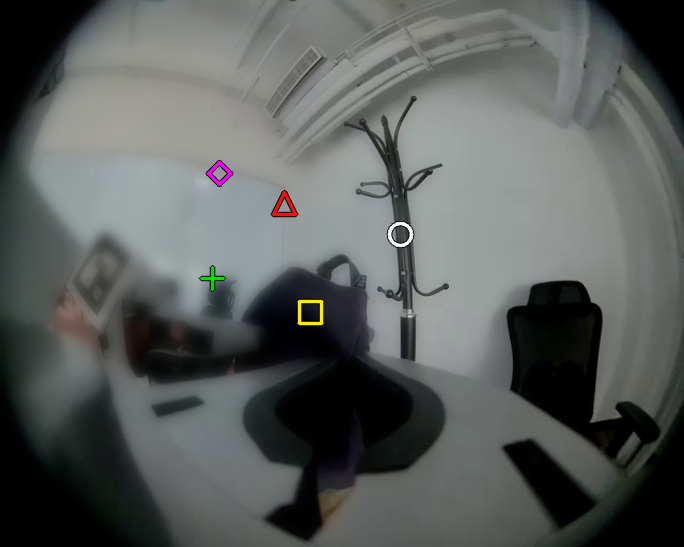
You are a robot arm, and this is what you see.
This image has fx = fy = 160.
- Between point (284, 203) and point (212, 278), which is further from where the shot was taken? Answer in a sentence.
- Depth comparison of point (212, 278) and point (284, 203): the farther is point (284, 203).
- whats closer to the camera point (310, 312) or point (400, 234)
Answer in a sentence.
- Of point (400, 234) and point (310, 312), the one nearer the lens is point (310, 312).
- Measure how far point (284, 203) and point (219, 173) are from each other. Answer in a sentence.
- The straight-line distance between point (284, 203) and point (219, 173) is 0.89 meters.
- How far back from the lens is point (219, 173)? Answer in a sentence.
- Measured from the camera, point (219, 173) is 1.44 meters away.
